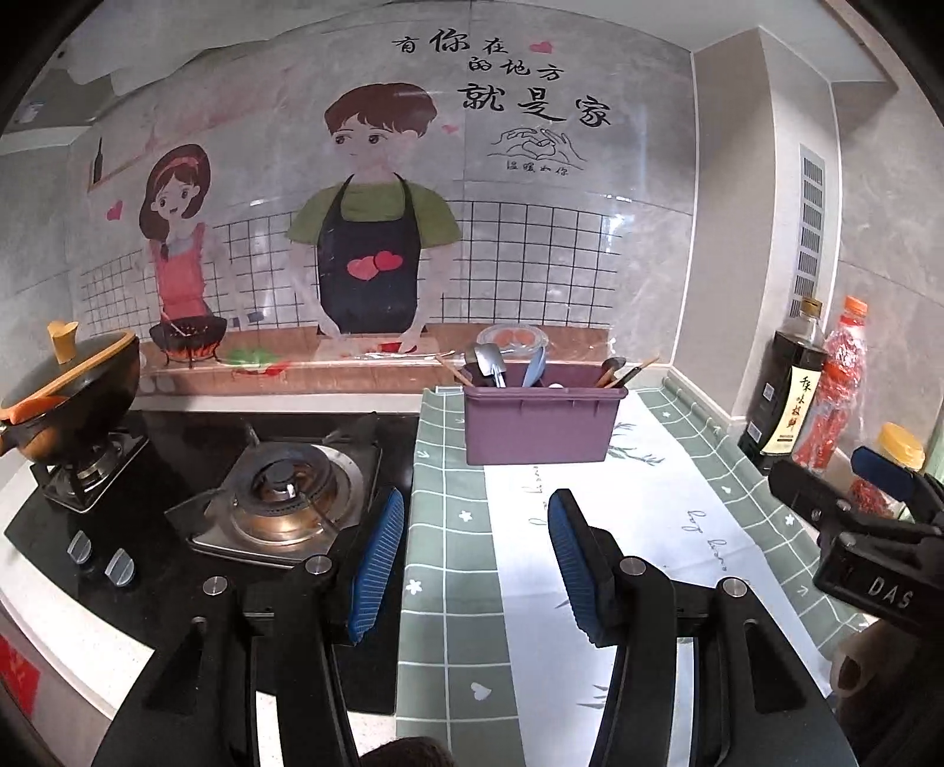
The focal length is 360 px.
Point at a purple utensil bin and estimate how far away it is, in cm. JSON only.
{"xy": [513, 424], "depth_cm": 41.6}
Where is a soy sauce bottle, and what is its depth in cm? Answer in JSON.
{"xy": [778, 424], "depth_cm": 37.0}
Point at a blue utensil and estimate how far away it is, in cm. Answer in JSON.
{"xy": [536, 369], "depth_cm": 44.5}
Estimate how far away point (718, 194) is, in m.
0.415
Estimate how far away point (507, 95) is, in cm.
39.7
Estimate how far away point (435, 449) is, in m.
0.455
